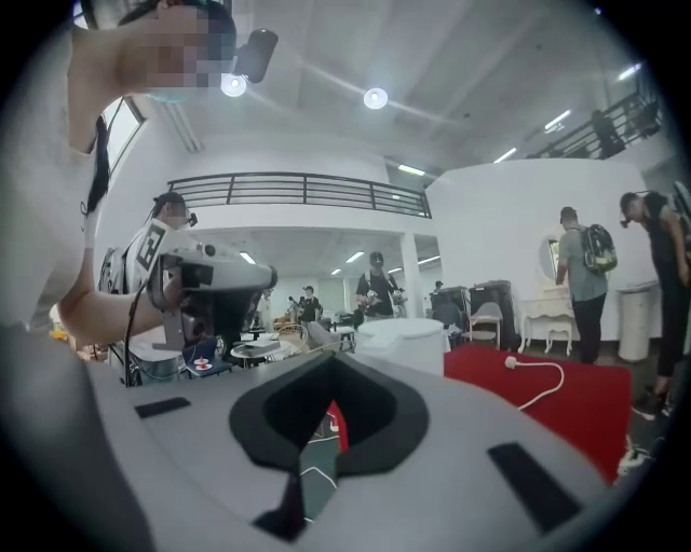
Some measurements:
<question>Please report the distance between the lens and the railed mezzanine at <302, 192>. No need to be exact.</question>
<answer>around 283 cm</answer>
